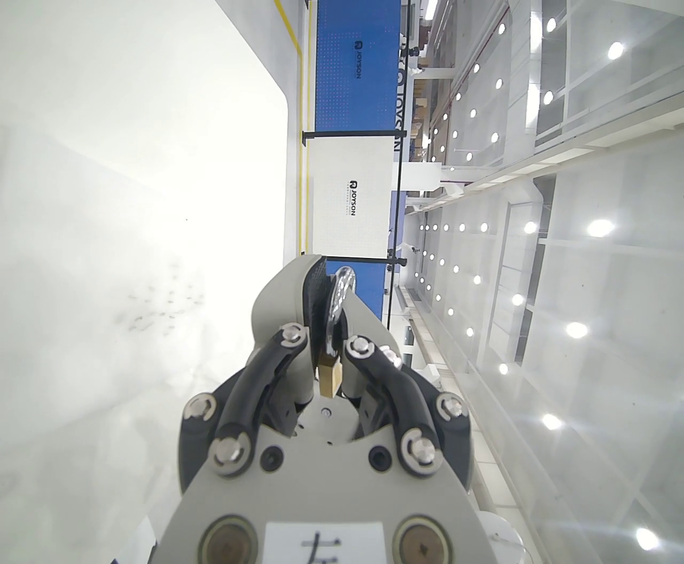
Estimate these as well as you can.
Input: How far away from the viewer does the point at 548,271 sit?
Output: 607.0 centimeters
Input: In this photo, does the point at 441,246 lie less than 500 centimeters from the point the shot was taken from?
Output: no
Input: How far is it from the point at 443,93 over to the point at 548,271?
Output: 731.1 centimeters
